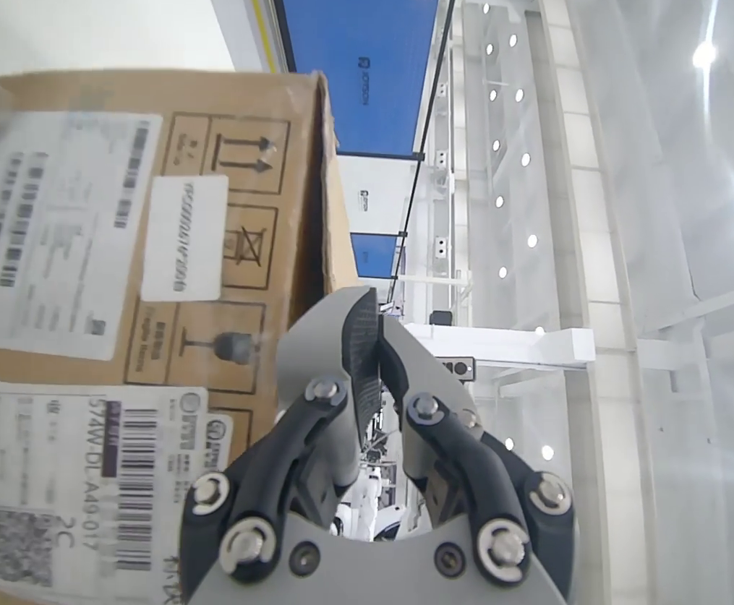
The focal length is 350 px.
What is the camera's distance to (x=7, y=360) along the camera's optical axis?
4.77 inches

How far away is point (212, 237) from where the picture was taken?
130 millimetres

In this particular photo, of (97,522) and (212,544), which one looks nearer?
(212,544)

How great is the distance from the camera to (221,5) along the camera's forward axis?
1575 millimetres

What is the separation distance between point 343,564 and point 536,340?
5278mm

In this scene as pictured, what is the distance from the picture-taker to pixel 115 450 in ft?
0.379

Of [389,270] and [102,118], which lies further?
[389,270]

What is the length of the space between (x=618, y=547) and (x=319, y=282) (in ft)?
17.816

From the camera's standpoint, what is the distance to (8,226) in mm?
131

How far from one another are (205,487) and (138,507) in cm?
6.7

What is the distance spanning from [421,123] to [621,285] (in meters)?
3.675

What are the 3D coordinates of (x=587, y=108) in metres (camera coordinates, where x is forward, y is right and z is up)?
(5.025, 3.297, 2.933)

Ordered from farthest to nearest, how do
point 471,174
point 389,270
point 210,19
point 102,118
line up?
point 471,174
point 389,270
point 210,19
point 102,118

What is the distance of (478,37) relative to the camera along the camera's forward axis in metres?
6.969

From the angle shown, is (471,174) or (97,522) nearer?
(97,522)

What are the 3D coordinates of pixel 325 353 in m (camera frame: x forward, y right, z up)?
(0.102, -0.012, -0.015)

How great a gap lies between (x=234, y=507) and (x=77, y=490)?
90 millimetres

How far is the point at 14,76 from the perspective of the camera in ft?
0.471

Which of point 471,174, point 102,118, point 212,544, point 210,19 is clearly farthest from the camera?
point 471,174

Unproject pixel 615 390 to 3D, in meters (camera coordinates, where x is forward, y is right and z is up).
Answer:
(4.262, 3.213, -1.144)

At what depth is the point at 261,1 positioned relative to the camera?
6.580ft

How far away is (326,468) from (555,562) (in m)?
0.052

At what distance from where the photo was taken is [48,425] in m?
0.117
